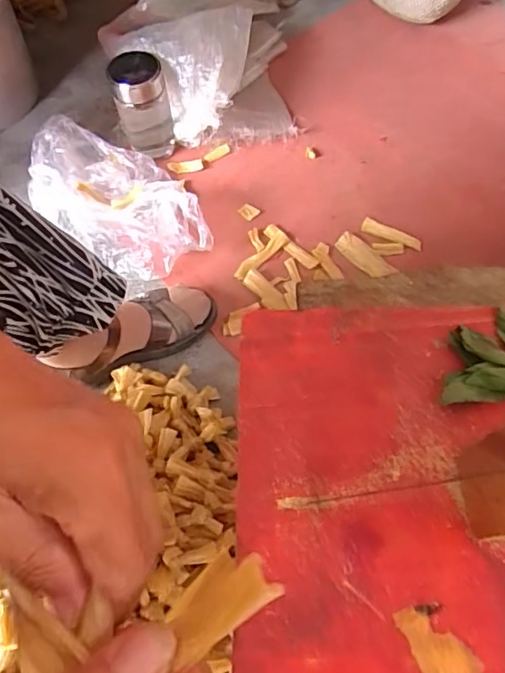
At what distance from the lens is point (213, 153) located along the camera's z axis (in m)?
0.840

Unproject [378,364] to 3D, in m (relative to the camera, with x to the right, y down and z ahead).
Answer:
(0.058, 0.013, 0.246)

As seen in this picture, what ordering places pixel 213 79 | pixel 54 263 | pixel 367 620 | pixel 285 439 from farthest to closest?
1. pixel 213 79
2. pixel 54 263
3. pixel 285 439
4. pixel 367 620

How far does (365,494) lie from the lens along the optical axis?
0.734ft

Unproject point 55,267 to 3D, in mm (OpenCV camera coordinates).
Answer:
(-162, -58, 446)

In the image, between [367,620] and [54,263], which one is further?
[54,263]

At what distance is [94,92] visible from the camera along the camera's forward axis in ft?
2.956

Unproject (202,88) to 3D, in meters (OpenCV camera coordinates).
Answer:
(-0.070, -0.352, 0.747)

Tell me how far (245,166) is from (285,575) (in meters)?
0.715

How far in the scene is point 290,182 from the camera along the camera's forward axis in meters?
0.825

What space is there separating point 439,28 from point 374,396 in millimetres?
958

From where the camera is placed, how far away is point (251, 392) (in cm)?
24.2

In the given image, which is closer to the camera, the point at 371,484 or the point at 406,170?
the point at 371,484

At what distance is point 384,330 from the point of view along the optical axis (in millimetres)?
251

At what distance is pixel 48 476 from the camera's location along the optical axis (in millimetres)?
175

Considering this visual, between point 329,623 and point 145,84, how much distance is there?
687 millimetres

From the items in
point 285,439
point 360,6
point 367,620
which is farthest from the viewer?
point 360,6

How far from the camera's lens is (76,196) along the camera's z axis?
726 mm

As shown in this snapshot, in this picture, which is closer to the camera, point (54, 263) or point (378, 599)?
point (378, 599)

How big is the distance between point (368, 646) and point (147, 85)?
0.698 m

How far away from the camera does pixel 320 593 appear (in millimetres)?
210

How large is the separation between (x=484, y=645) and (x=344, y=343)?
0.129 m

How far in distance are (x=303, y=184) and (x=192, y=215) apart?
203 millimetres
